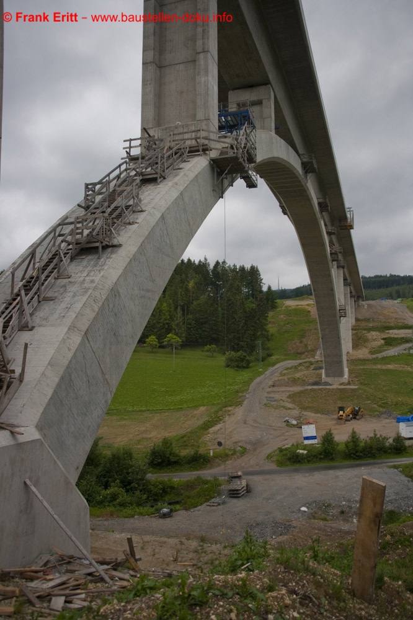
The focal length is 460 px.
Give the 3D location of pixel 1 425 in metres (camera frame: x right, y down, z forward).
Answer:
(-2.54, 1.43, 5.76)

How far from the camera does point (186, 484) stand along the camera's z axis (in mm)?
19594

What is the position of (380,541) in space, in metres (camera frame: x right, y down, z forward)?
(3.40, 4.53, 9.09)

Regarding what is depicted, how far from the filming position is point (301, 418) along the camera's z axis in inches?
1299

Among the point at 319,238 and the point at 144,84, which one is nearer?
the point at 144,84

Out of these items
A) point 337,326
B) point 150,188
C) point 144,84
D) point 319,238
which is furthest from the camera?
point 337,326

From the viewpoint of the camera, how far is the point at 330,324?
38438 millimetres

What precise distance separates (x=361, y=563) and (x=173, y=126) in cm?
1161

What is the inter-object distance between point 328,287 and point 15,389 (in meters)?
31.1

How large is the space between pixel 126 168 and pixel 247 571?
9.34 meters

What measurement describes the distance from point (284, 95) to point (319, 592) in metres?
21.4

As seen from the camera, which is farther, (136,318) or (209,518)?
(209,518)

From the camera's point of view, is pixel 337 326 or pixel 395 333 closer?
pixel 337 326

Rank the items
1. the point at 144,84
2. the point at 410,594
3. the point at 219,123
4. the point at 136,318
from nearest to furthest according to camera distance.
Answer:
1. the point at 410,594
2. the point at 136,318
3. the point at 144,84
4. the point at 219,123

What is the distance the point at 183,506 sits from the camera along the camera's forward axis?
55.6 ft

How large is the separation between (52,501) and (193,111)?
36.1 ft

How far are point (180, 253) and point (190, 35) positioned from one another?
23.1ft

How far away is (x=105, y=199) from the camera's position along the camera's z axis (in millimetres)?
10523

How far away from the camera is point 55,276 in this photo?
8.53 metres

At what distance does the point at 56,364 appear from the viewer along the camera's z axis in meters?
6.78

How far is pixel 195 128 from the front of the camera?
12.9 meters

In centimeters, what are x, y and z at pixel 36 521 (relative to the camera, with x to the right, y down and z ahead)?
(-218, 271, 597)

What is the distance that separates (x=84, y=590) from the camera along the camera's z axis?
16.9ft
